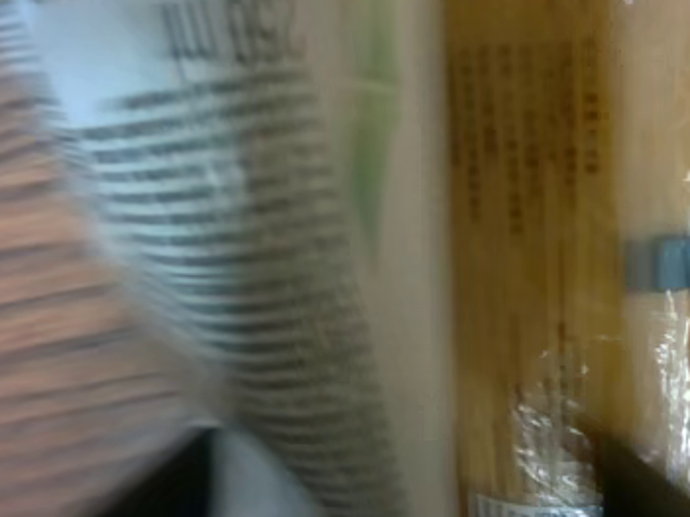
camera distance: pixel (4,476) less than pixel (61,111)?
no
Distance, pixel (183,386) to pixel (12,392)? In mm, please.
30
Depth reading at pixel (197,392)? In mm, please.
125
61 mm — is pixel (183,386) closer than that to the camera?
no
I need to know: is pixel (142,356) over 200 mm from the camera?
no
